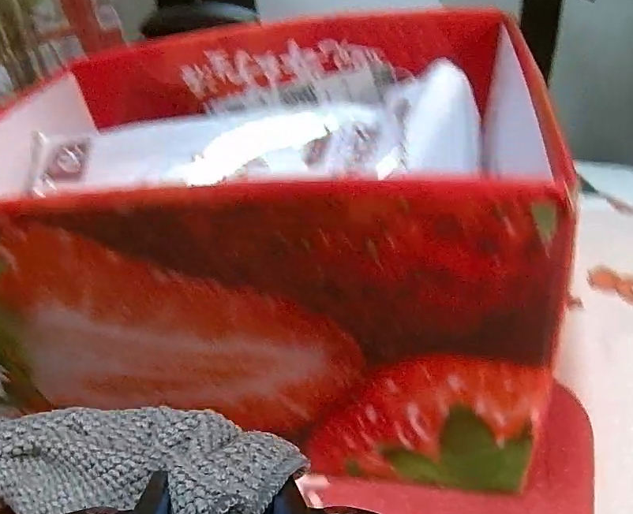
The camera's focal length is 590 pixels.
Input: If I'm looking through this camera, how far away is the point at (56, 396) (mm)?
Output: 245 mm
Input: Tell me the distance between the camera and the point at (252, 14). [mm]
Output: 896 mm
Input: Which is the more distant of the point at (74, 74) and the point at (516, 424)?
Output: the point at (74, 74)
